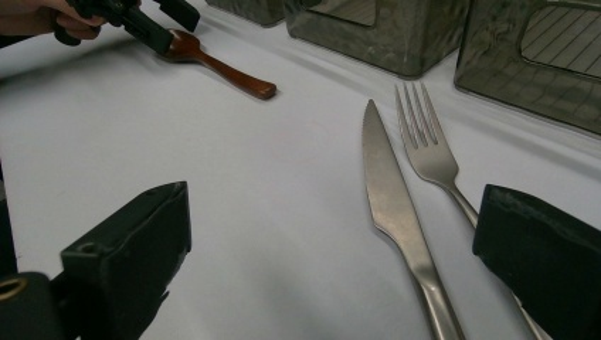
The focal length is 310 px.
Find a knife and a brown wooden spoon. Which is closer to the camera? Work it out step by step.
Knife: at (393, 210), depth ≈ 15.4 cm
Brown wooden spoon: at (184, 53), depth ≈ 29.7 cm
Comparison: 15.4 < 29.7
Closer to the camera: knife
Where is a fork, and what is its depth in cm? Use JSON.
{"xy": [431, 157], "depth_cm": 17.8}
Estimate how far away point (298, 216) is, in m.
0.16
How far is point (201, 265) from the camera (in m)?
0.15
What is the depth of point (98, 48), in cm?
37.6
